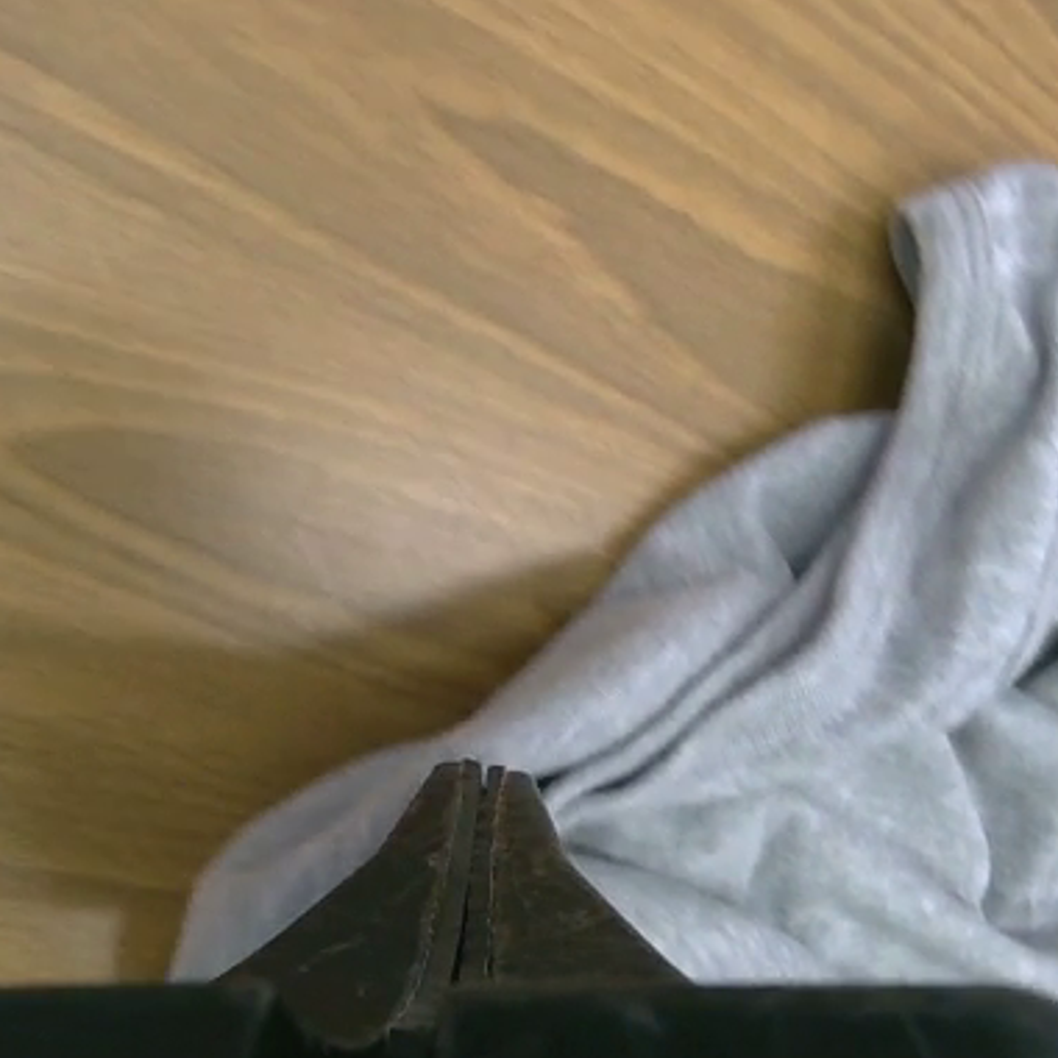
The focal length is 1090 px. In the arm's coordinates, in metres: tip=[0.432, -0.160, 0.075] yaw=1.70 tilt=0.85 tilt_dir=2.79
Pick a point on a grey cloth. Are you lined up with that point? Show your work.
Grey cloth: at (920, 708)
Spot straight below the gripper: (352, 716)
Error right in the image: about 0.109 m
Error up in the image: about -0.004 m
Image right, in the arm's axes = (cos(yaw), sin(yaw)) = (cos(1.70), sin(1.70)) = (-0.129, 0.992)
Image up, in the arm's axes = (-sin(yaw), cos(yaw)) = (-0.992, -0.129)
Move = error right * image right + error up * image up = 0.109 * (-0.129, 0.992) + (-0.004) * (-0.992, -0.129) = (-0.010, 0.109) m
Goal = tip + move = (0.432, -0.160) + (-0.010, 0.109) = (0.422, -0.051) m
Distance to move = sqrt((-0.010)^2 + 0.109^2) = 0.109 m
Lined up (within 0.02 m)? 0.109 >= 0.02, so no
